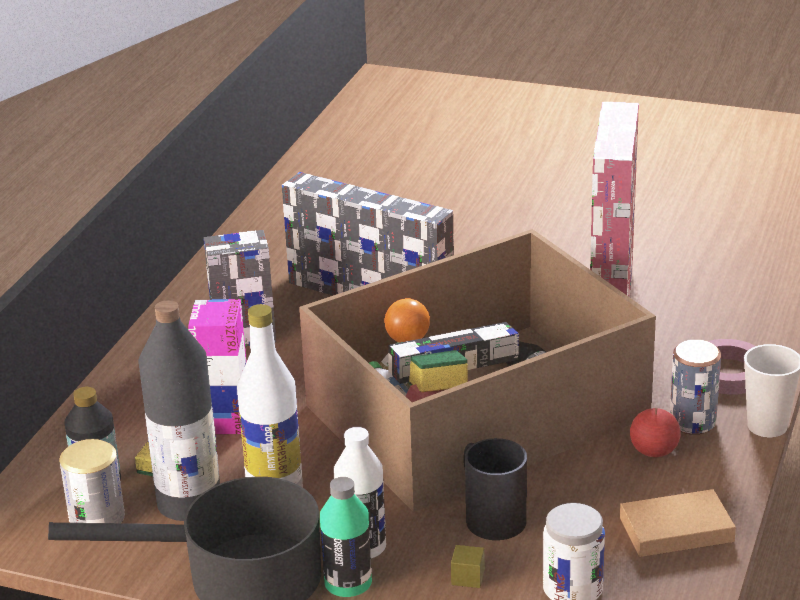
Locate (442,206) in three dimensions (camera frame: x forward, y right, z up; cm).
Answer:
(315.3, 7.4, 16.3)

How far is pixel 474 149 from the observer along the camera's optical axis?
10.948 feet

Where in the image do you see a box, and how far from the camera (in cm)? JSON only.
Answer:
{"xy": [677, 522], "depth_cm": 234.5}

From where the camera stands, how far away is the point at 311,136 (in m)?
3.406

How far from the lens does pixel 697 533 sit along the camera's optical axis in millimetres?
2326

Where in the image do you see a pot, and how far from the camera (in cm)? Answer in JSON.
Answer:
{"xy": [235, 533], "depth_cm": 237.7}

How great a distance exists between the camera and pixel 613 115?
2.751m

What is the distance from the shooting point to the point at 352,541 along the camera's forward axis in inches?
88.02

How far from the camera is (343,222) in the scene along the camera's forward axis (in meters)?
2.821

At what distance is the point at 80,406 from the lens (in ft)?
7.966

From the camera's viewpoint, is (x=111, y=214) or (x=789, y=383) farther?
(x=111, y=214)

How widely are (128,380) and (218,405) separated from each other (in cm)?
21.7

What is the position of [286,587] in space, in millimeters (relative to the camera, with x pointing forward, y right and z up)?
(2240, -141, -356)

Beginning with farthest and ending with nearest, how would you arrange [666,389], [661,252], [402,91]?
[402,91] > [661,252] > [666,389]

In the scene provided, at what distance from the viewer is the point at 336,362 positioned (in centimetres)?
249.9

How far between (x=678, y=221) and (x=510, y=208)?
0.951 ft

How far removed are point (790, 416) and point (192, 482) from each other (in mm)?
857

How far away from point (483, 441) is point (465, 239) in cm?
73.5

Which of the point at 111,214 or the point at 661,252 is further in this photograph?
the point at 661,252
